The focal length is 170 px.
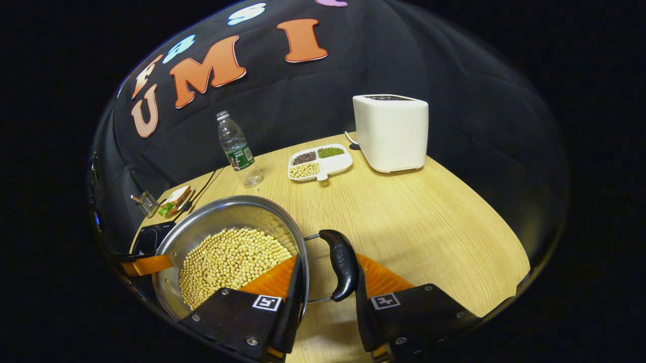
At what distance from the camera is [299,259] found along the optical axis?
121 millimetres

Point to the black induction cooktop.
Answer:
[146, 237]

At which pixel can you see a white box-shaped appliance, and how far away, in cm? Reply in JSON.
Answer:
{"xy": [391, 133], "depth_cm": 24.6}

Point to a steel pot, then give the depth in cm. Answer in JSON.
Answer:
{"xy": [227, 212], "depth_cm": 21.3}

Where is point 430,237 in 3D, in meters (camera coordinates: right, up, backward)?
(0.144, -0.080, -0.175)

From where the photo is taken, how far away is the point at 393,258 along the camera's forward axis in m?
0.166

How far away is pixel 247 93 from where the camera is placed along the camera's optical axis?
17.96 inches

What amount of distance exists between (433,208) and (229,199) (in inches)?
12.37

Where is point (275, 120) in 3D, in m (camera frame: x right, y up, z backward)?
(-0.189, 0.285, -0.561)

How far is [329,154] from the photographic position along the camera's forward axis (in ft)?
1.315

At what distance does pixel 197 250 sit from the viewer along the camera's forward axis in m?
0.187

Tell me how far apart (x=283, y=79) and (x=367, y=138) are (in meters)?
0.435

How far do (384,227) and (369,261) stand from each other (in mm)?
108

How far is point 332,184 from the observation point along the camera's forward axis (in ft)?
1.055

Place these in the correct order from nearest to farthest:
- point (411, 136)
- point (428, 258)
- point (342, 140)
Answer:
point (428, 258)
point (411, 136)
point (342, 140)

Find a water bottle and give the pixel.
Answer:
(237, 151)

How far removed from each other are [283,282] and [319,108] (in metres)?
0.624

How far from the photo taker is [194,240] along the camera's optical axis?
19.3cm

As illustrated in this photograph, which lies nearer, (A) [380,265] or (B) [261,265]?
(A) [380,265]

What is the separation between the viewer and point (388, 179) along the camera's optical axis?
0.298 metres

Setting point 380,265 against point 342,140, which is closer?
point 380,265
